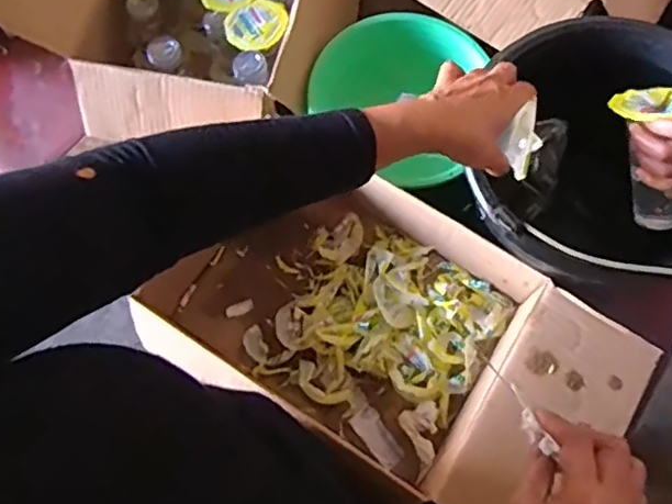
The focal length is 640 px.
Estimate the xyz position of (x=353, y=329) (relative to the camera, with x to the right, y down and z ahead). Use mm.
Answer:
(20, 83, 736)

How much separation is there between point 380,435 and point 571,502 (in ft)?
1.078

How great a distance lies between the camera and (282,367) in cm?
74.5

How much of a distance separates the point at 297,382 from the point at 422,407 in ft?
0.459

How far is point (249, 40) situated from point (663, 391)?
117.8 cm

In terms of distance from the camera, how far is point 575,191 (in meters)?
0.677

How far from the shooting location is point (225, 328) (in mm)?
767

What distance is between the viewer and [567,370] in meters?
0.615

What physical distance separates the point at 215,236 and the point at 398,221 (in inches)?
11.89

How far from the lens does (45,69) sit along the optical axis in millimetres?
919

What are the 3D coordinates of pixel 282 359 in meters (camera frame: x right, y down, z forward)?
(-0.058, 0.116, 0.747)

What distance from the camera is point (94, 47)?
81.6 centimetres

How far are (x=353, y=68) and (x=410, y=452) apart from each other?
463 millimetres

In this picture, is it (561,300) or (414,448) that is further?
(414,448)

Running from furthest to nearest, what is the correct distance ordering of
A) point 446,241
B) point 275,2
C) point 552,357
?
point 275,2 → point 446,241 → point 552,357

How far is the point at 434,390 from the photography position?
72.6 centimetres

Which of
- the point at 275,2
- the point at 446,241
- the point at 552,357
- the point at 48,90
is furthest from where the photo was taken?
the point at 48,90

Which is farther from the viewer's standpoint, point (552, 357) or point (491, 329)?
point (491, 329)

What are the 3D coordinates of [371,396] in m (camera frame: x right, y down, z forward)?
(0.041, 0.156, 0.738)

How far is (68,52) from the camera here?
30.28 inches

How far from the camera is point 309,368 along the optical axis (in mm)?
744

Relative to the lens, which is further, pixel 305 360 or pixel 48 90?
pixel 48 90

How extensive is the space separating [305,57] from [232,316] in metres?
0.321
